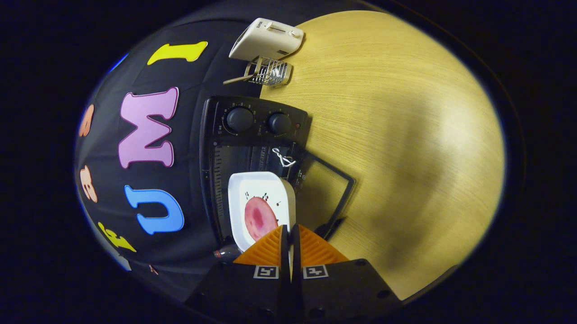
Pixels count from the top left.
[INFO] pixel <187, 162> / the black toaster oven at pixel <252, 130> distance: 64.3 centimetres
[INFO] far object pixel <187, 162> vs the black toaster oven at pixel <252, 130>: pixel <187, 162>
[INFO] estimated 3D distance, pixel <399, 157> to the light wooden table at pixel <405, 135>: 3.8 centimetres
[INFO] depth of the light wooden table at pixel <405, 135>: 14.8 centimetres
